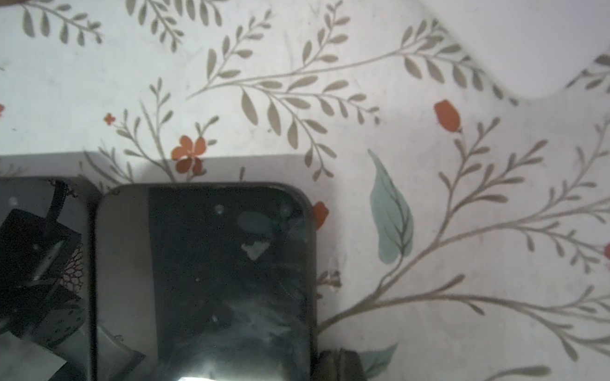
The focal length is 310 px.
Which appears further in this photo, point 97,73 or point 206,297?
point 97,73

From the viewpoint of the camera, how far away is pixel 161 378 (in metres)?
0.10

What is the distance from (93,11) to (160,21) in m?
0.03

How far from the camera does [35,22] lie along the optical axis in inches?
4.99

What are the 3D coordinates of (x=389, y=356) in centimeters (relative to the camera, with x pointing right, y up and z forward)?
(2.7, -4.8, 9.4)

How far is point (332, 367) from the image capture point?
0.271ft

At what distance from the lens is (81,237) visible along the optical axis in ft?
0.35

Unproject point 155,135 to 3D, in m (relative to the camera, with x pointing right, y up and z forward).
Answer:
(-0.051, 0.018, 0.114)

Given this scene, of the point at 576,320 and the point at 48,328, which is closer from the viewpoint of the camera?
the point at 576,320

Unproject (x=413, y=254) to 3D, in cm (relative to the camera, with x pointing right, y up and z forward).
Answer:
(3.4, -1.8, 9.3)

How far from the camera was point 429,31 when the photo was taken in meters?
0.09

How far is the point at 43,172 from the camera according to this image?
0.12 meters

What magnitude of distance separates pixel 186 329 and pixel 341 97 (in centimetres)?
8.2

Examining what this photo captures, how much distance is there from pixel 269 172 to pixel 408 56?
0.06m

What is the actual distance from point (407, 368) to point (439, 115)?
7.4 centimetres

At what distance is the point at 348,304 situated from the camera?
9.7cm

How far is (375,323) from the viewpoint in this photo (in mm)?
95

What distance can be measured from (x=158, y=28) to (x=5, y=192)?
0.235 feet

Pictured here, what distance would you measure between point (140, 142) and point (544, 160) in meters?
0.13

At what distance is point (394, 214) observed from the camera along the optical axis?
94 millimetres

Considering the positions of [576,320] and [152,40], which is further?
[152,40]
